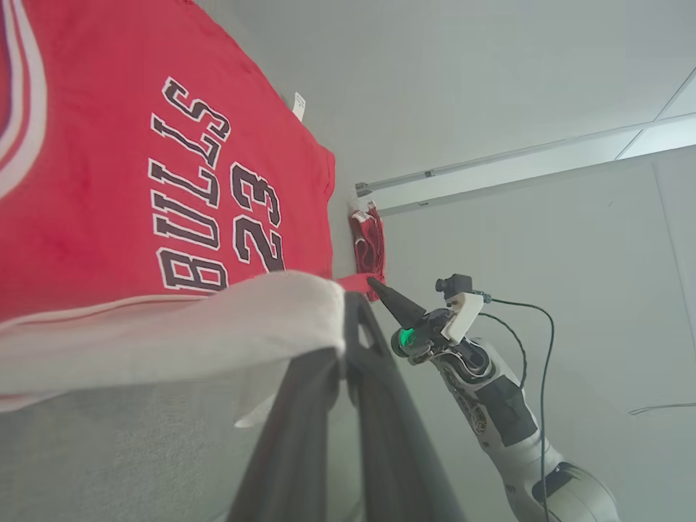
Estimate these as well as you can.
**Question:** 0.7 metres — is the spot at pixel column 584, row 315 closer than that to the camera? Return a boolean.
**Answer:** false

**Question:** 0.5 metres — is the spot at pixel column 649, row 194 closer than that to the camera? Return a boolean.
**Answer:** false

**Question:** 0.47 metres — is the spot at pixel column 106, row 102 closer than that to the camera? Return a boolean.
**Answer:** true

